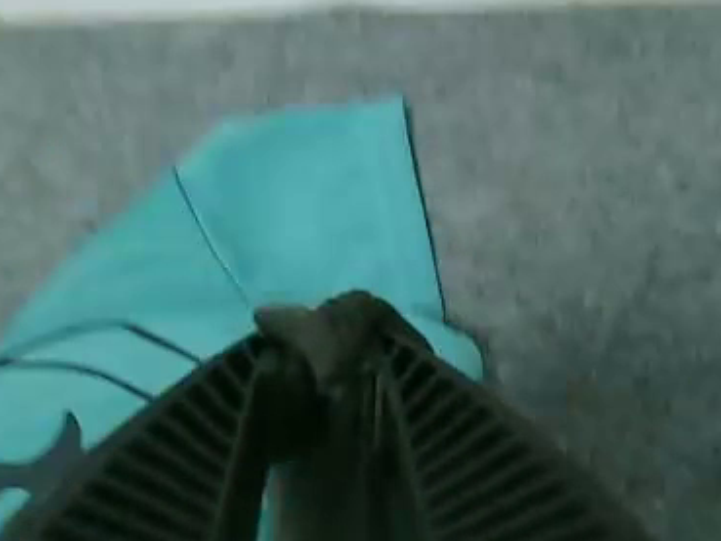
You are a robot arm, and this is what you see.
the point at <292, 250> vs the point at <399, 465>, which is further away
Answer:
the point at <292, 250>
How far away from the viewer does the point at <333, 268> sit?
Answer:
around 296 mm
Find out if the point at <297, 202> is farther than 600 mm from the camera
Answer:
no
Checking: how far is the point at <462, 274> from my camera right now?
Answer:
around 295 mm
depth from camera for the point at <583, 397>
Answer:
around 277 mm
